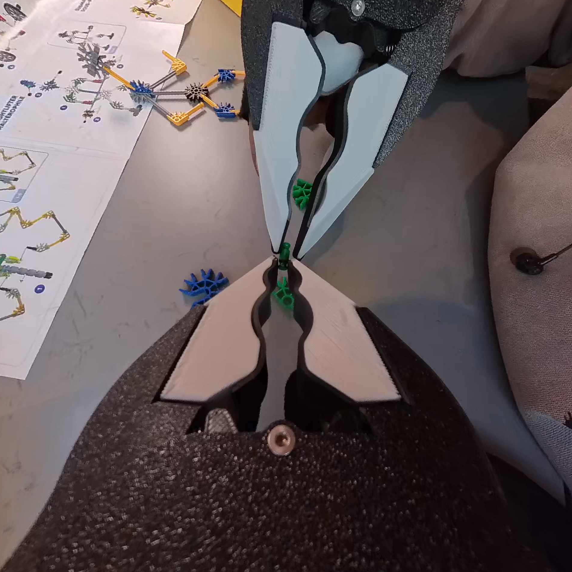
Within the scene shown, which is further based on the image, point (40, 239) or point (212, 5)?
point (212, 5)

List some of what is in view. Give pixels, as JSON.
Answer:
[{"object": "tiny green rod", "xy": [283, 254]}]

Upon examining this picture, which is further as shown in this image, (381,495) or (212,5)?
(212,5)

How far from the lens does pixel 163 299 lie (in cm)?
17.9

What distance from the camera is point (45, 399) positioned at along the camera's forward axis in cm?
15.6

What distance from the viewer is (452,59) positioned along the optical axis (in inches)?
9.17

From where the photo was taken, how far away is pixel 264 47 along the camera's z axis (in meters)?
0.105

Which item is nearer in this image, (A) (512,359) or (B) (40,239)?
(A) (512,359)

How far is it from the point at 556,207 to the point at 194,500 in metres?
0.235

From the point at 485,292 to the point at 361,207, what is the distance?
4.55 inches

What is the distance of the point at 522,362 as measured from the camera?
5.99 inches

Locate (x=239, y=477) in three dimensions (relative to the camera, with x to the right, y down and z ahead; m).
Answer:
(-0.009, 0.037, 0.046)

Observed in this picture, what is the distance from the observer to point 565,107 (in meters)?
0.165

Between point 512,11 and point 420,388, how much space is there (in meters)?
0.332

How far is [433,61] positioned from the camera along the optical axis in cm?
11.2

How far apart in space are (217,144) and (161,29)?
177 mm

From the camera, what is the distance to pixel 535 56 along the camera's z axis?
9.29 inches

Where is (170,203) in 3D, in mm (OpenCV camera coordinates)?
(-98, -69, 205)
